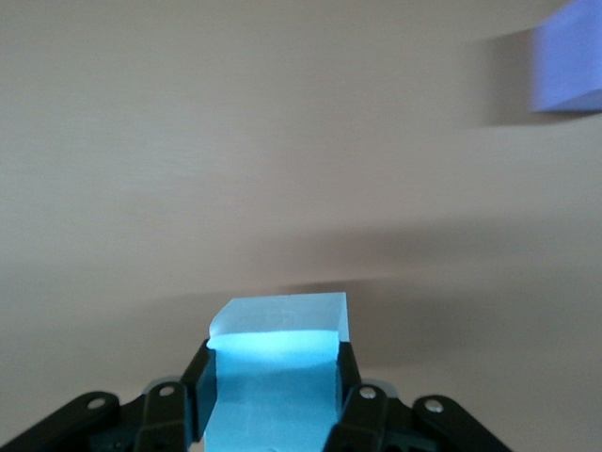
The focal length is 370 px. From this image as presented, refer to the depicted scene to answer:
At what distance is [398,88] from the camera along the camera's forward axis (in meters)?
0.265

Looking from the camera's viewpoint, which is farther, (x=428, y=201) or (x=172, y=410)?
(x=428, y=201)

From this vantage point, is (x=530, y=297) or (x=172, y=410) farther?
(x=530, y=297)

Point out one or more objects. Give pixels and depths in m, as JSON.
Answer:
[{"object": "blue block", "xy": [277, 377], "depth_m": 0.139}]

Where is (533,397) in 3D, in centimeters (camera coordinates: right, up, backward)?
(18.4, -13.6, -28.7)

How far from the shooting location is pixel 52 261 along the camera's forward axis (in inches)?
10.83

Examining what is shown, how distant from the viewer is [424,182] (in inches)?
10.68

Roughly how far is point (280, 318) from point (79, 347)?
8.50 inches

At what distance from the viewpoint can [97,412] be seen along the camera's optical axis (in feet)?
0.340

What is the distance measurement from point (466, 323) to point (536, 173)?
125mm

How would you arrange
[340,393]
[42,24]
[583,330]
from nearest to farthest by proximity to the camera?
[340,393], [42,24], [583,330]

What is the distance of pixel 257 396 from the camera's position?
0.140 m

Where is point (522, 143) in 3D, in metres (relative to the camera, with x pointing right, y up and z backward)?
(0.163, 0.062, -0.268)

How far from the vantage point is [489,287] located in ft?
0.915

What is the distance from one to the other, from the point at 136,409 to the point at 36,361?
235 mm

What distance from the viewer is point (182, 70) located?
264 mm

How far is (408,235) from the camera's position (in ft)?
0.903

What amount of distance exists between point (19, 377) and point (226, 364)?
0.816 ft
